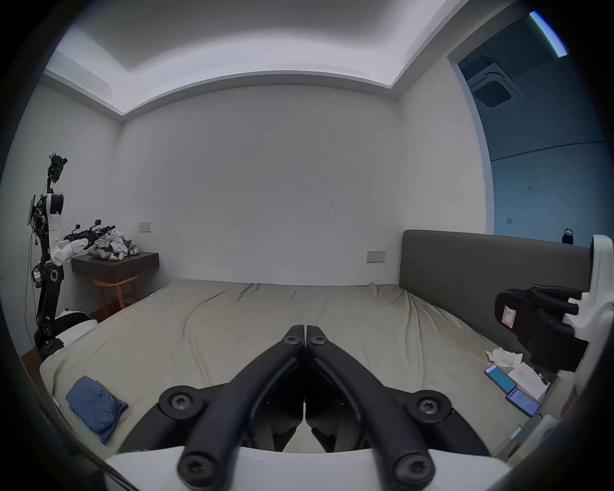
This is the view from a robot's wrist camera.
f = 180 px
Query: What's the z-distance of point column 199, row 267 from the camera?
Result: 1.39 metres
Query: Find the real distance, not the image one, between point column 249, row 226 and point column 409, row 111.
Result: 1.77 metres
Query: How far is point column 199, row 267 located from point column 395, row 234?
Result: 1.73 metres
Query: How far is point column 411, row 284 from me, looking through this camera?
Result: 1.30 metres
